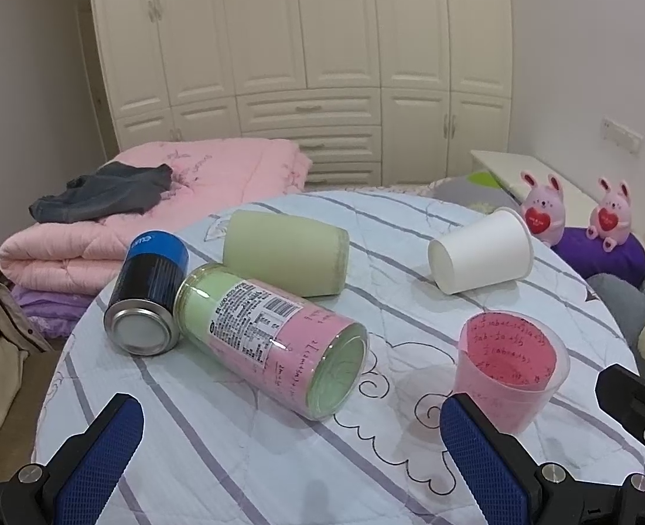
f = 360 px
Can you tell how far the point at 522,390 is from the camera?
0.15 meters

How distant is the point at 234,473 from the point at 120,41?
2.32 meters

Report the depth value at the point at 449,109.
1.86 meters

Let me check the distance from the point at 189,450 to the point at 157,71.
2.16 meters

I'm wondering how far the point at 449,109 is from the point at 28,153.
3.08 meters

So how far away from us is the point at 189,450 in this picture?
0.20 meters

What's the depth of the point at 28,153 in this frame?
2.10 meters

